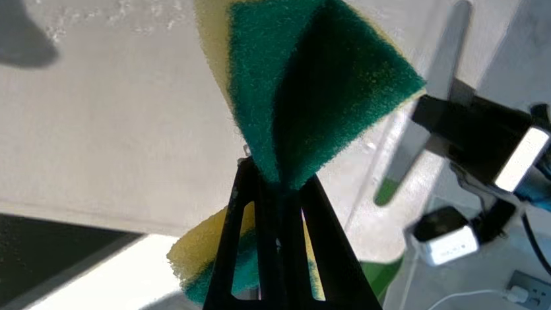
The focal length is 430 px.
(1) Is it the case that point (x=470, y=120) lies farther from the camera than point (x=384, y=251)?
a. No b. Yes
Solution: a
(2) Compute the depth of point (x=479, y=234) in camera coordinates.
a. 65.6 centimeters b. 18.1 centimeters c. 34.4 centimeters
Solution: c
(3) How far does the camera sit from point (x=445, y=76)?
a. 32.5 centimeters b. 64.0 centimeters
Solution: a
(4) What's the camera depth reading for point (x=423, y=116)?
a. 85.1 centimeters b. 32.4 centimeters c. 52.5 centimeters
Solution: b
